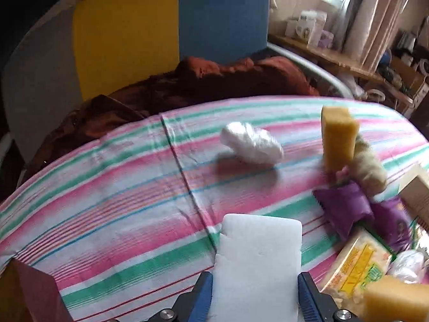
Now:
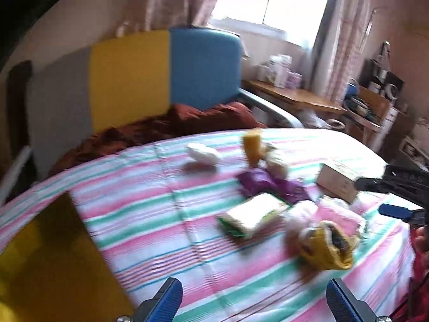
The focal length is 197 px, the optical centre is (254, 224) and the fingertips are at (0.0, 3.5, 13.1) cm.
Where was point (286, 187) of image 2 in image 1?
[388, 221]
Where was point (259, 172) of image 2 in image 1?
[355, 192]
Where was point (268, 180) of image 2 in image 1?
[367, 208]
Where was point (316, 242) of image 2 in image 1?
out of view
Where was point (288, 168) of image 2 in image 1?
[385, 182]
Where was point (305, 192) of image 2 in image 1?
[407, 229]
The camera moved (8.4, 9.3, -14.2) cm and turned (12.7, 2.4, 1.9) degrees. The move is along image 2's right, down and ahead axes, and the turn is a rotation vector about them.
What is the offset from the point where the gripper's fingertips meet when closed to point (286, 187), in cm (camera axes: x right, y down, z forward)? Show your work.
Match in image 1: (388, 221)
Lens distortion: too large to triangulate
Depth by eye ≈ 32.4 cm
Right of the camera ≈ 5.4 cm
Down from the camera ≈ -6.2 cm
From the fingertips = (right, down, depth) - fingertips = (5.4, -6.2, 32.4) - (0.0, 3.5, 13.1) = (5.4, -9.7, 19.3) cm
Between the fingers? no
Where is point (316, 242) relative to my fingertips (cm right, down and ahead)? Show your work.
Match in image 1: out of view, so can't triangulate
Depth by eye ≈ 22.2 cm
Right of the camera ≈ 7.3 cm
Down from the camera ≈ 2.2 cm
From the fingertips = (right, down, depth) - fingertips = (7.3, 2.2, 22.2) - (0.0, 3.5, 13.1) = (7.3, -1.3, 9.1) cm
Between the fingers? no
